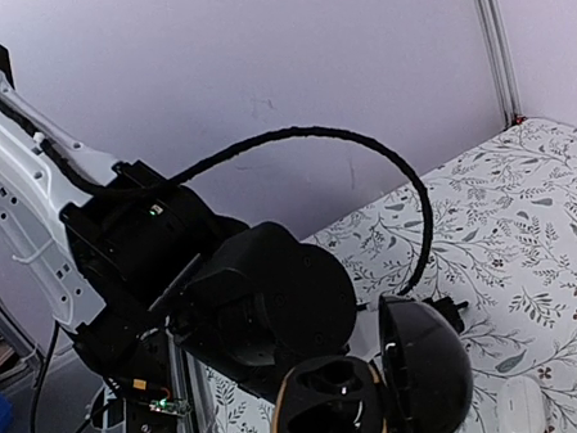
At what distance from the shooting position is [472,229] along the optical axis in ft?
1.778

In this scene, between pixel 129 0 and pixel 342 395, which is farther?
pixel 129 0

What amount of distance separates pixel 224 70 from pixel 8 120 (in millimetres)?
411

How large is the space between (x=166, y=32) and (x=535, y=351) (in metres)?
0.619

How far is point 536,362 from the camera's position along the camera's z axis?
34.1 cm

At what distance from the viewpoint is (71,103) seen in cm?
58.7

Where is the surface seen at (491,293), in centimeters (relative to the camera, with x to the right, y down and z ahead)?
(22.1, 8.3, 43.7)

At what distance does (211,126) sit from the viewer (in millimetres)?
664

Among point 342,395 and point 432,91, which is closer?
point 342,395

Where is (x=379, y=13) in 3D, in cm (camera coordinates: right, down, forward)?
(14.4, -33.8, 66.4)

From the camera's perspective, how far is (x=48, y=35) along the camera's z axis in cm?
53.9

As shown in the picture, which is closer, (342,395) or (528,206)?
(342,395)

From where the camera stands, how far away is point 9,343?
66.6cm

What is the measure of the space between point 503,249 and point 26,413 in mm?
762

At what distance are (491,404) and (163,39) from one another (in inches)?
24.25

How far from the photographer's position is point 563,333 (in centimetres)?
35.1

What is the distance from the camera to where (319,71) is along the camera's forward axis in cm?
67.6

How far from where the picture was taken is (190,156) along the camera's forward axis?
670 millimetres

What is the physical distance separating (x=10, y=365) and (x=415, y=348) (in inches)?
35.85

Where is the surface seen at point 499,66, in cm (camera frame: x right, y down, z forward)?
(39.7, -29.5, 74.0)

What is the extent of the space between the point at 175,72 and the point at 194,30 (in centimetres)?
6.9

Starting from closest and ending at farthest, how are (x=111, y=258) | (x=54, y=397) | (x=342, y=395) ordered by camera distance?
1. (x=342, y=395)
2. (x=111, y=258)
3. (x=54, y=397)

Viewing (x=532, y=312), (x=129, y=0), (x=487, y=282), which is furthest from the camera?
(x=129, y=0)
